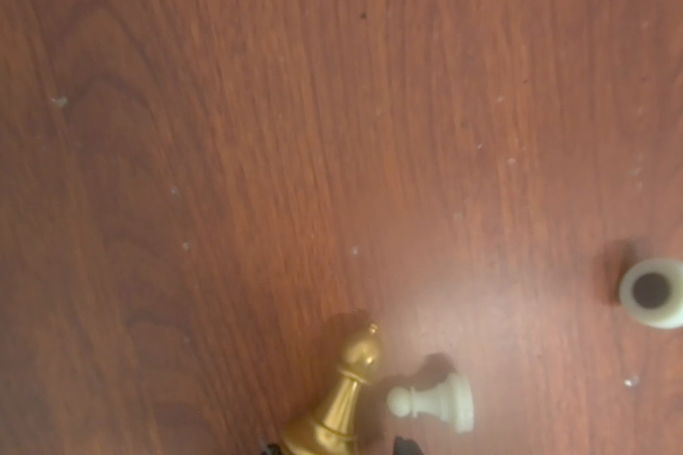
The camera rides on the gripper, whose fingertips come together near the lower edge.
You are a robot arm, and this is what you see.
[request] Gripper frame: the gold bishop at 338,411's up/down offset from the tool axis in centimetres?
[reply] 0.8 centimeters up
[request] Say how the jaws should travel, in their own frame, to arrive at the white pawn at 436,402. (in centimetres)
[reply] 2.9 centimeters right; 0.5 centimeters up; 1.1 centimeters forward
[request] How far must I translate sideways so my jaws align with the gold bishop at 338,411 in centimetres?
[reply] 0.2 centimeters left
